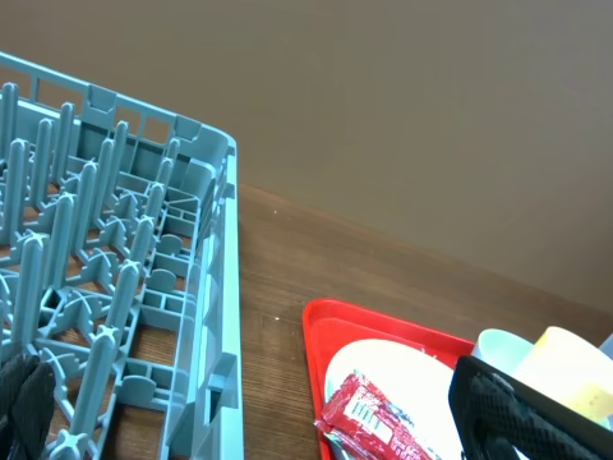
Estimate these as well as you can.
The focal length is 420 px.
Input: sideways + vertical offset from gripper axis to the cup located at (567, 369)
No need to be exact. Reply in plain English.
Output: The sideways and vertical offset from the gripper's axis to the cup located at (567, 369) is 0.27 m to the right and 0.19 m down.
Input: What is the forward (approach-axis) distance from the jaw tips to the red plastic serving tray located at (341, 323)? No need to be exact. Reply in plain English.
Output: Looks like 0.26 m.
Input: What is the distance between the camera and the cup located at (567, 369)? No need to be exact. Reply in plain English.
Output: The camera is 0.35 m from the cup located at (567, 369).
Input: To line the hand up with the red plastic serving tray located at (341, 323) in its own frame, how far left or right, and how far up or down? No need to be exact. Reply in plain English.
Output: In the gripper's own frame, pointing the fingers straight at the red plastic serving tray located at (341, 323) calls for a shift of 0.09 m to the right and 0.19 m down.
